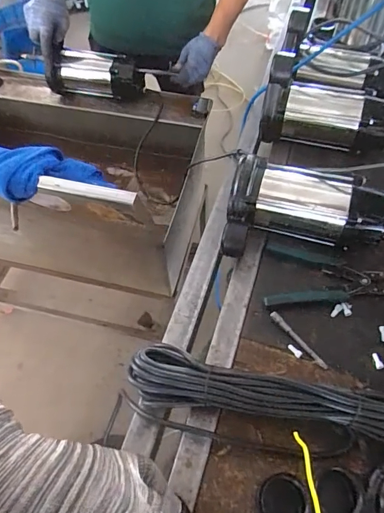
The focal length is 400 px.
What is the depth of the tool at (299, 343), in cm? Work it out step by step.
Edges: (270, 312), (327, 369)
True size parallel to the image plane ≈ 11.1 cm
Apparent size = sqrt((327 - 270)^2 + (369 - 312)^2) = 81 px
Distance = focal length * true size / apparent size = 400 * 11.1 / 81 = 54.8 cm
